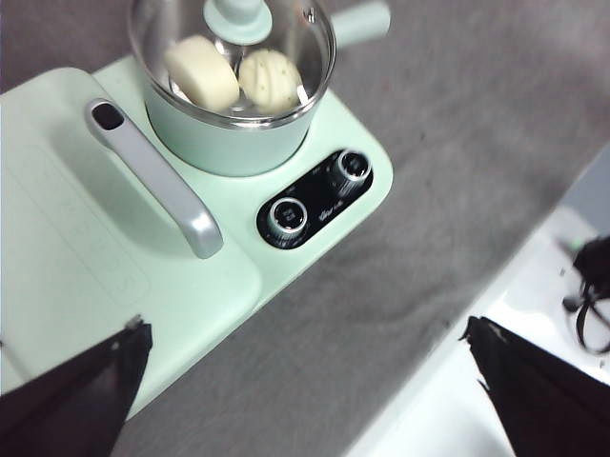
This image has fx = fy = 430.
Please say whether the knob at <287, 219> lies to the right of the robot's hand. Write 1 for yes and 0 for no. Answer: 0
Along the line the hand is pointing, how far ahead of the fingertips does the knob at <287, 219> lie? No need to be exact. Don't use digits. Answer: ten inches
